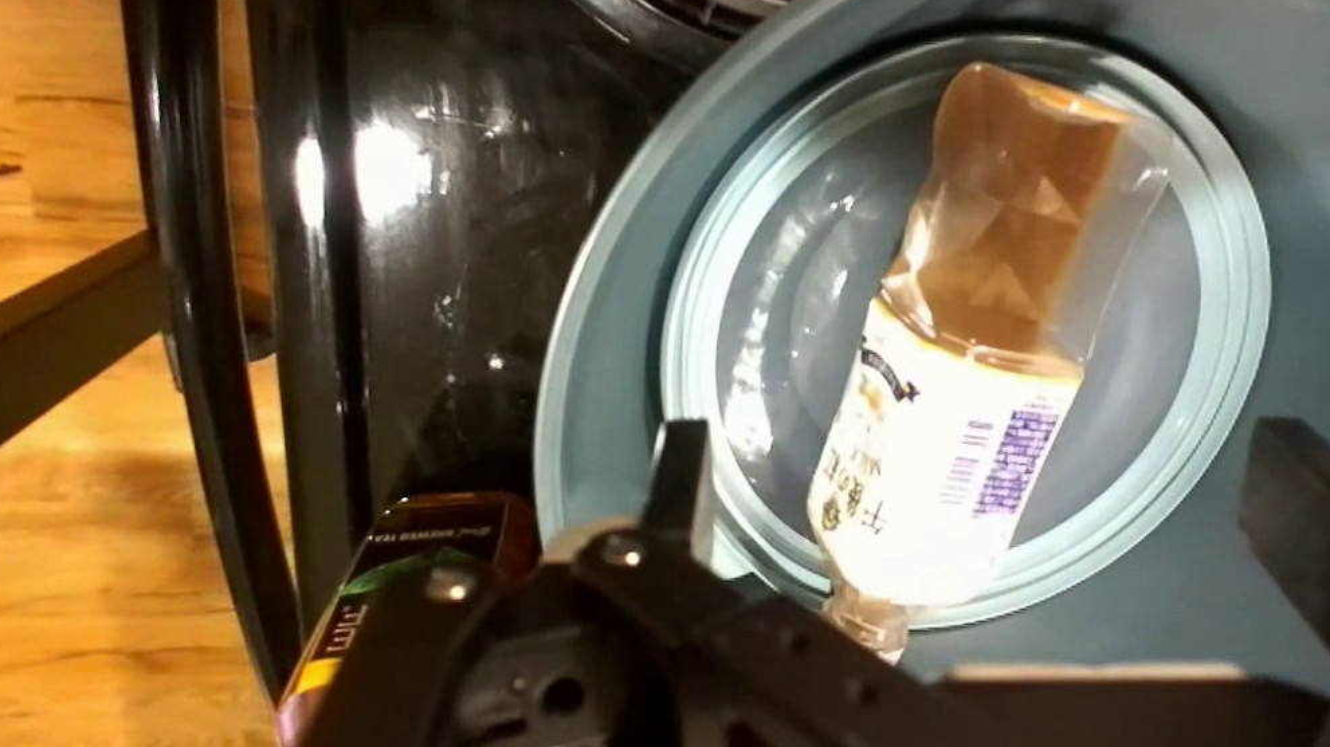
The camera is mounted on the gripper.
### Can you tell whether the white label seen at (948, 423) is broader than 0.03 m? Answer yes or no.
Yes

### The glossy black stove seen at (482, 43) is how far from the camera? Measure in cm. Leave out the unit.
33.1

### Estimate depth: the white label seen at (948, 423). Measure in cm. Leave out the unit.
29.3

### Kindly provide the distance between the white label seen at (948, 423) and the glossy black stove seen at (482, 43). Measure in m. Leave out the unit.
0.200

